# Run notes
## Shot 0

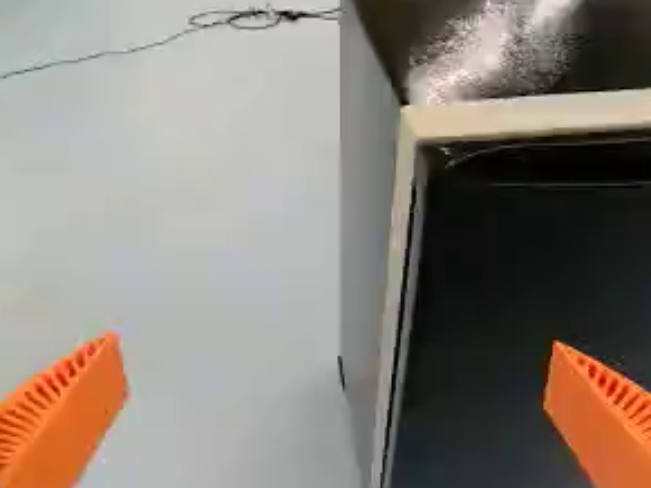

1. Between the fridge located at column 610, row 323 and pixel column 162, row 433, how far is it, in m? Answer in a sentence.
Measured point to point, pixel column 162, row 433 and the fridge located at column 610, row 323 are 0.85m apart.
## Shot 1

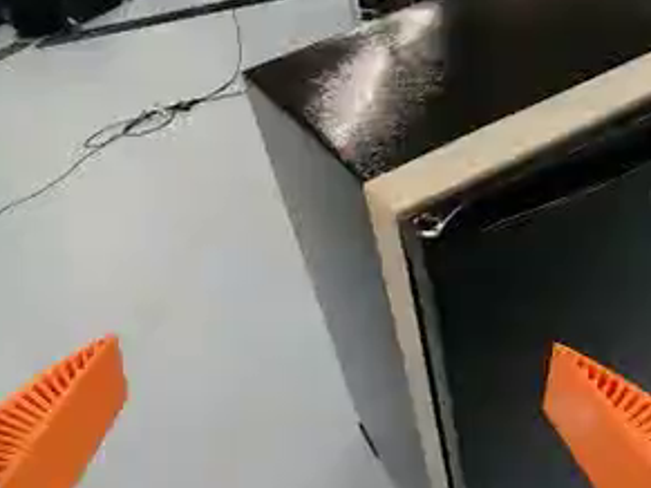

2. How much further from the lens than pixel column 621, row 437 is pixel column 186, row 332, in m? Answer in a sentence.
The depth of pixel column 186, row 332 exceeds that of pixel column 621, row 437 by 1.35m.
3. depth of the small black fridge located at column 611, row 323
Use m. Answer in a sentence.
Judging by eye, the small black fridge located at column 611, row 323 is 0.48m from the camera.
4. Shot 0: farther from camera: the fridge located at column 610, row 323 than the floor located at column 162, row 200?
no
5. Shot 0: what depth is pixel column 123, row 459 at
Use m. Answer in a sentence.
Relative to the camera, pixel column 123, row 459 sits at a depth of 1.01m.
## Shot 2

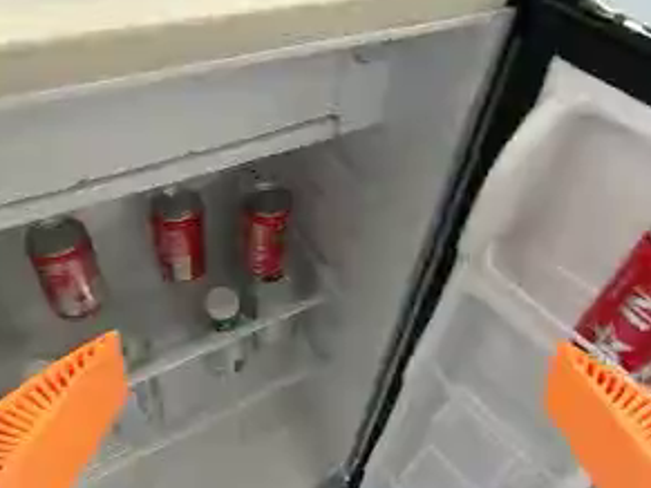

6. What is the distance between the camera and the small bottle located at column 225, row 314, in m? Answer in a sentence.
From the viewpoint of this photo, the small bottle located at column 225, row 314 is 0.65m away.
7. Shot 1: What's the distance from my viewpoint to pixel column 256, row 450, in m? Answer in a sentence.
From where the picture was taken, pixel column 256, row 450 is about 1.14m away.
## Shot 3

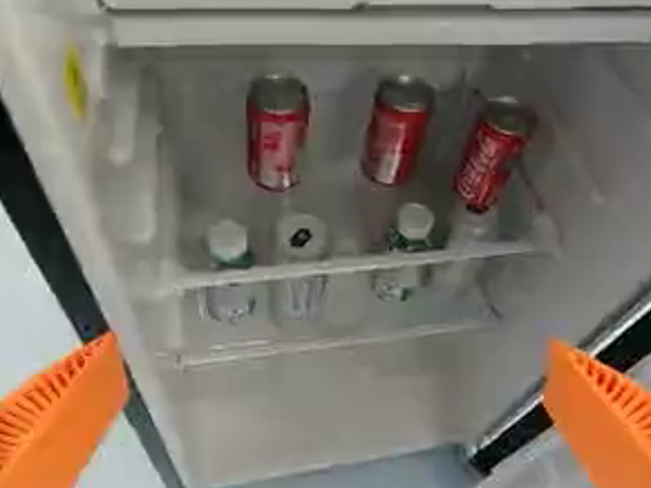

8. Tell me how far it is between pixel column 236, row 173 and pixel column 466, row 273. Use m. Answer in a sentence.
As the crow flies, pixel column 236, row 173 to pixel column 466, row 273 is 0.32m.
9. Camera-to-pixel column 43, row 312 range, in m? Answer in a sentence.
Seen from the camera, pixel column 43, row 312 lies at a depth of 0.84m.
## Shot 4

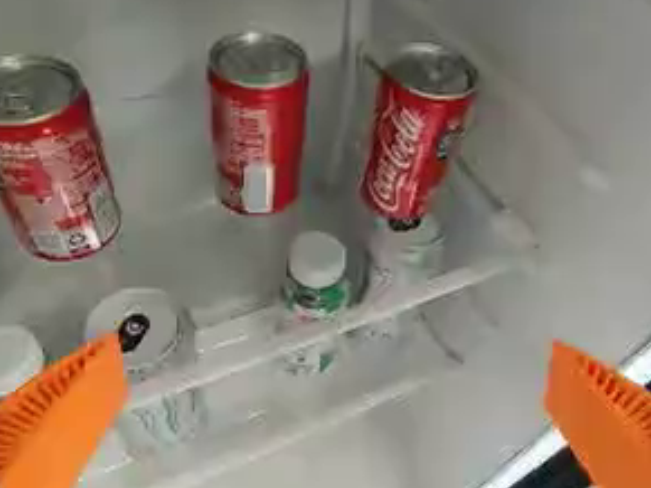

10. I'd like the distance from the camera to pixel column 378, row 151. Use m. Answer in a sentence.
The camera is separated from pixel column 378, row 151 by 0.33m.
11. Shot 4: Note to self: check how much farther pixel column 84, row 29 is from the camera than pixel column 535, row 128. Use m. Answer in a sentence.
The extra depth of pixel column 84, row 29 over pixel column 535, row 128 is 0.06m.
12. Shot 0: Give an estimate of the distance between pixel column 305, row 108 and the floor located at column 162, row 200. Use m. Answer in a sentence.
The real-world distance between pixel column 305, row 108 and the floor located at column 162, row 200 is approximately 0.72m.
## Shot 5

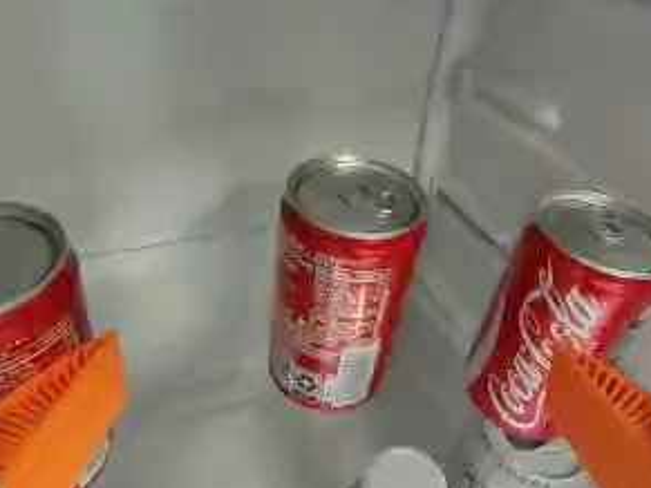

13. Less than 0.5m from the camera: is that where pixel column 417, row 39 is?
yes
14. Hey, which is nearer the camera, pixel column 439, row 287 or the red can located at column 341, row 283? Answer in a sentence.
Between pixel column 439, row 287 and the red can located at column 341, row 283, the one closer to the camera is the red can located at column 341, row 283.
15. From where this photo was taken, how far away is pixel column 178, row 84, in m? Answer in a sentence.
From where the picture was taken, pixel column 178, row 84 is about 0.29m away.
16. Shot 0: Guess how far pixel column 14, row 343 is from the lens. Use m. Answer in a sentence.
Looking through the camera, pixel column 14, row 343 is about 1.22m away.
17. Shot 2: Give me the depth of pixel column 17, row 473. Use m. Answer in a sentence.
From where the picture was taken, pixel column 17, row 473 is about 0.12m away.
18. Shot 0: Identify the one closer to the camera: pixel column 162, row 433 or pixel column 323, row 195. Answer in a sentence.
Checking pixel column 162, row 433 against pixel column 323, row 195, the one with less depth is pixel column 162, row 433.
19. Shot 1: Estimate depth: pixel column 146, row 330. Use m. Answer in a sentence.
Judging by eye, pixel column 146, row 330 is 1.54m from the camera.
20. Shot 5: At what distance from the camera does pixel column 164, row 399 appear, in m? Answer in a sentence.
The estimated depth of pixel column 164, row 399 from the camera is 0.40m.
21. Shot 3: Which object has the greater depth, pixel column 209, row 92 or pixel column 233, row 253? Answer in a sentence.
Between pixel column 209, row 92 and pixel column 233, row 253, the object deeper in the scene is pixel column 209, row 92.
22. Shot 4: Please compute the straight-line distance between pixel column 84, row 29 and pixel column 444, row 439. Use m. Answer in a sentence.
In the real scene, pixel column 84, row 29 and pixel column 444, row 439 are separated by 0.50m, point to point.
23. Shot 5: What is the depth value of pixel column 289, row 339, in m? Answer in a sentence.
The camera sees pixel column 289, row 339 at a depth of 0.21m.
